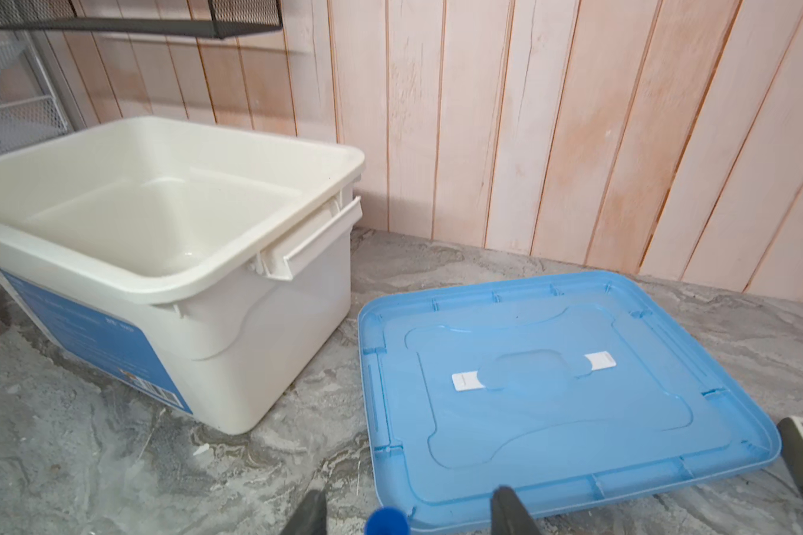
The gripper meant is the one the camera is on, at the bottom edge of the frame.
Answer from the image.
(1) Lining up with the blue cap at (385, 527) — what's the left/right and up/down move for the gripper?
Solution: left 0.6 cm / down 4.0 cm
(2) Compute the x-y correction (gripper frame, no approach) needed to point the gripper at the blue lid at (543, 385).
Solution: right 13.2 cm / down 16.2 cm
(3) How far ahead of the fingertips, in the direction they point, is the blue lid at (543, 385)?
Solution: 23.0 cm
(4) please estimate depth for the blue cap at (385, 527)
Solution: 13.2 cm
